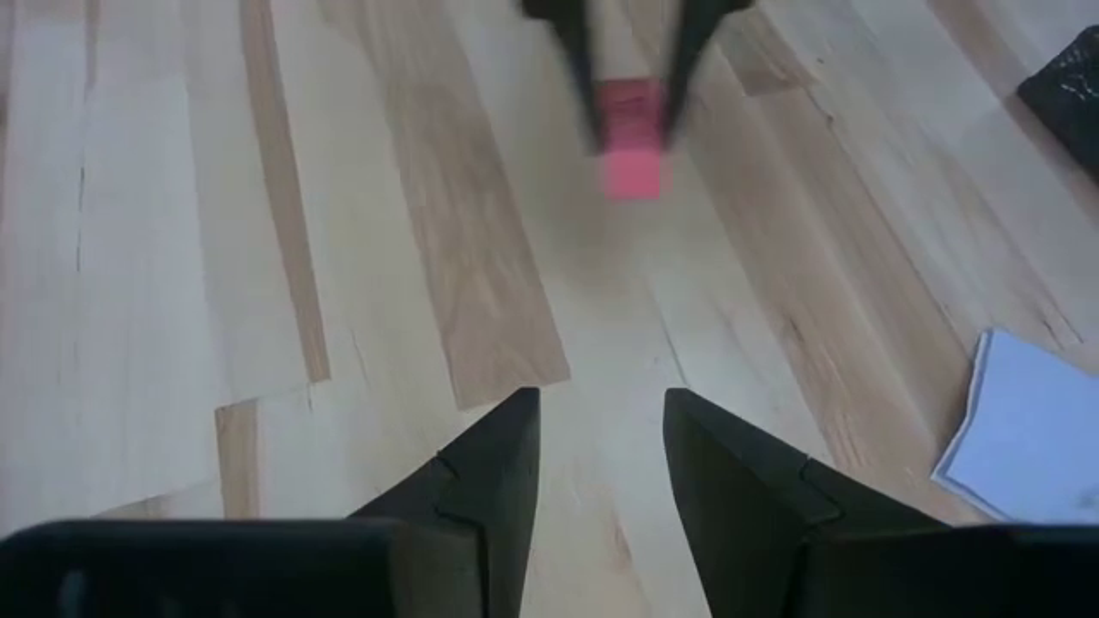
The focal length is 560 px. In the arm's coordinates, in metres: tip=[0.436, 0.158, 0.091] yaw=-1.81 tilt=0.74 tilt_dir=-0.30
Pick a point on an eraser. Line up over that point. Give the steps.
Eraser: pixel (631, 146)
Where the gripper would land: (564, 466)
Error right in the image ≈ 0.018 m
Error up in the image ≈ 0.093 m
Image right, in the arm's axes = (cos(yaw), sin(yaw)) = (cos(-1.81), sin(-1.81)) = (-0.237, -0.972)
Image up, in the arm's axes = (-sin(yaw), cos(yaw)) = (0.972, -0.237)
Move = error right × image right + error up × image up = 0.018 × (-0.237, -0.972) + 0.093 × (0.972, -0.237) = (0.086, -0.040) m
Goal = tip + move = (0.436, 0.158) + (0.086, -0.040) = (0.522, 0.118) m
Distance to move = √(0.086² + (-0.040)²) = 0.095 m
Lined up already (within 0.02 m)? 0.095 ≥ 0.02, so no
